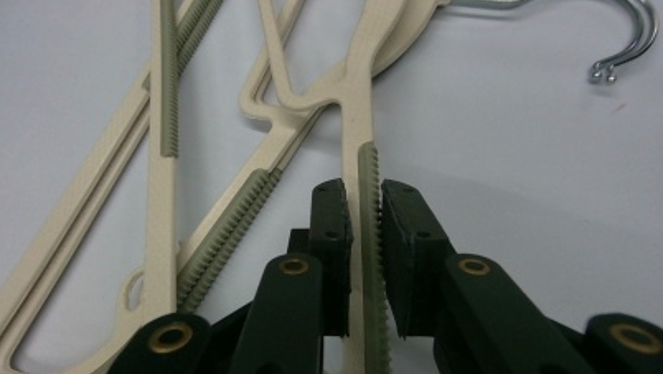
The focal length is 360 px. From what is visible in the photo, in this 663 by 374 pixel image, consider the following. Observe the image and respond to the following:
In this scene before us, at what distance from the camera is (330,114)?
150 mm

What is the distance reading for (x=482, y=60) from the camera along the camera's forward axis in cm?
14.8

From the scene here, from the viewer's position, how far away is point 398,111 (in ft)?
0.476

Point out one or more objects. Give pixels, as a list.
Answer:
- gripped hanger (363, 238)

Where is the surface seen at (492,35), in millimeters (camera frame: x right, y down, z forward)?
(69, -65, 152)

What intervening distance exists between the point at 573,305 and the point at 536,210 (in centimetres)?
3.1

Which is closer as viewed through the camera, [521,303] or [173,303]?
[521,303]

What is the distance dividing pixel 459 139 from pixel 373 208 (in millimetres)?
60

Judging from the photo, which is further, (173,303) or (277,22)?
(277,22)

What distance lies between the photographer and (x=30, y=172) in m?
0.170

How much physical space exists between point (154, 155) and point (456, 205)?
4.52 inches

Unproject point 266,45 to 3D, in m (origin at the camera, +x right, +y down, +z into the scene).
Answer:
(-0.031, -0.068, 0.171)

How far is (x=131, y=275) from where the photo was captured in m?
0.135

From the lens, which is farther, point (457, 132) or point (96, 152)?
point (96, 152)

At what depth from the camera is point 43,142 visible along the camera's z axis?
0.177 metres

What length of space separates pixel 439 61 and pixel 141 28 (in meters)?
0.163

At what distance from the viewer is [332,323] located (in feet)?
0.251

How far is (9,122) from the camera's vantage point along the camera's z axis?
0.188 m
